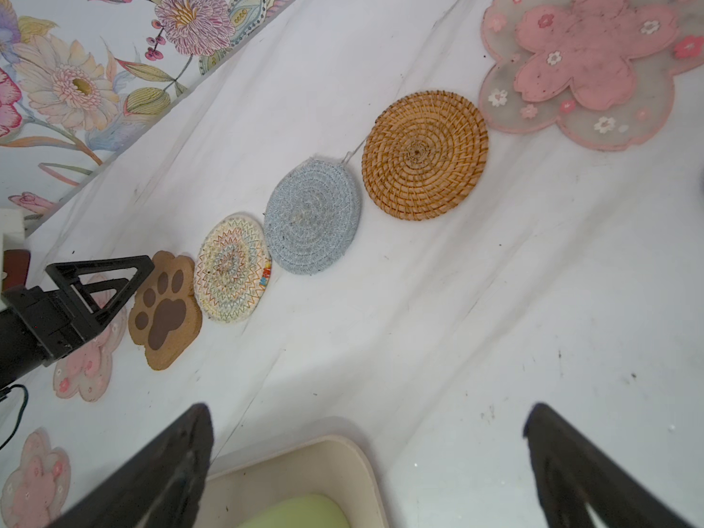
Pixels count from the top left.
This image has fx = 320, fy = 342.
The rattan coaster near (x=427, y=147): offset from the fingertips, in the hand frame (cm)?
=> Right by 5.4 centimetres / up by 3.3 centimetres / forward by 20.8 centimetres.
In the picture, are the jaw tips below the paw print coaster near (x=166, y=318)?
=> Yes.
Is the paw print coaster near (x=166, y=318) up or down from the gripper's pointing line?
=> Down.
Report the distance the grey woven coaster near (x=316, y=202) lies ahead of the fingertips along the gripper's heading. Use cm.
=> 22.5 centimetres.
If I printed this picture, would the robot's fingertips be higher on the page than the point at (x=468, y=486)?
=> Yes.
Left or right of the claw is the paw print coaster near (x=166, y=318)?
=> Left.
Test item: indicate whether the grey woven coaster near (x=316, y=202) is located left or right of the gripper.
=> Left.
